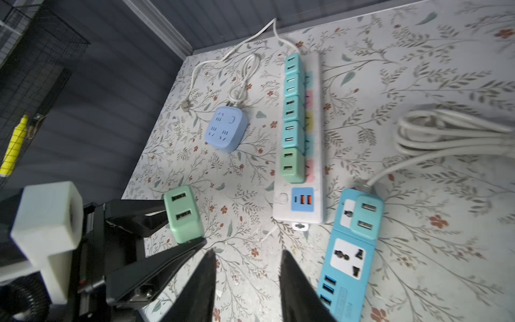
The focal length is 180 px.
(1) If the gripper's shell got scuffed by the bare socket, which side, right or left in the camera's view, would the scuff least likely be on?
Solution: left
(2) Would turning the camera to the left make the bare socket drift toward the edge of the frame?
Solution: yes
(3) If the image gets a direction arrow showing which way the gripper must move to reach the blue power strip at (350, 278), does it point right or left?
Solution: right
